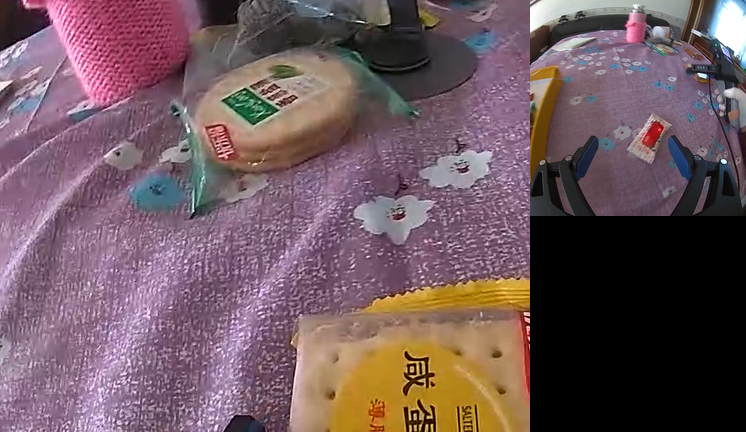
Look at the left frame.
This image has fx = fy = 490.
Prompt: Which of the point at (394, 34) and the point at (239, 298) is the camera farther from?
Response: the point at (394, 34)

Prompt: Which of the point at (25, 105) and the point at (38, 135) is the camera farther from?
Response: the point at (25, 105)

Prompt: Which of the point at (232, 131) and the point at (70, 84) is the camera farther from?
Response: the point at (70, 84)

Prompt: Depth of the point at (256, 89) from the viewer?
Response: about 22.8 centimetres

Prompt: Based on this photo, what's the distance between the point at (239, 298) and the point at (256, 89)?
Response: about 11.0 centimetres

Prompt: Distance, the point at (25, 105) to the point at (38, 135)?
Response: about 11.8 centimetres

